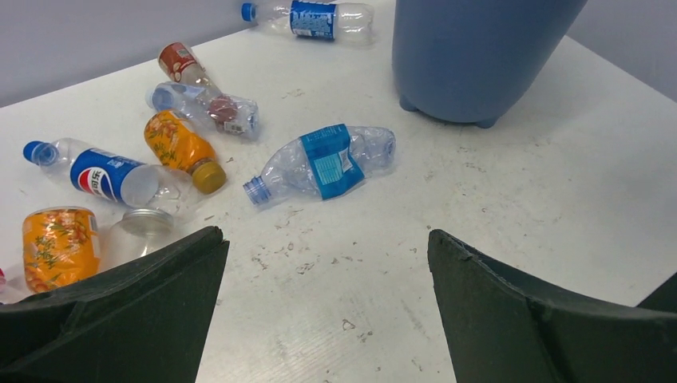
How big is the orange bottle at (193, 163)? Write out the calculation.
Real size ≈ 12.4 cm
Endpoints: (153, 116), (216, 190)
Size in the image = √((216 − 153)² + (190 − 116)²) = 97 px
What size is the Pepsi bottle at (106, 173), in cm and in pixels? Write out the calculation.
Real size ≈ 23.6 cm
Endpoints: (24, 149), (198, 201)
Size in the image = √((198 − 24)² + (201 − 149)²) = 182 px
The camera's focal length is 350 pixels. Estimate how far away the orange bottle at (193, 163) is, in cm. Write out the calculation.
Depth = focal length × real size ÷ size in the image = 350 × 12.4 ÷ 97 = 44.7 cm
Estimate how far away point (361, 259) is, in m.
0.40
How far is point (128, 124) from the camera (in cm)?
51.6
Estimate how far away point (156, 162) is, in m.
0.48
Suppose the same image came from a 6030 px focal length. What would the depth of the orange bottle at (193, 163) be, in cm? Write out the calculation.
Depth = focal length × real size ÷ size in the image = 6030 × 12.4 ÷ 97 = 770.8 cm
